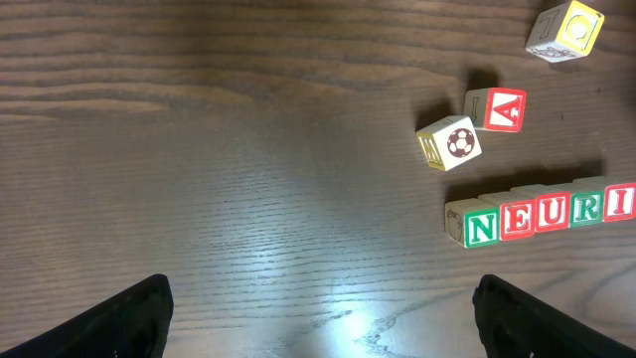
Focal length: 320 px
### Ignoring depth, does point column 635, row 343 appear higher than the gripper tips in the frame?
no

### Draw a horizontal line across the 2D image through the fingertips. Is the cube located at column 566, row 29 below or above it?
above

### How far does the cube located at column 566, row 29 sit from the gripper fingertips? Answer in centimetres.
26.1

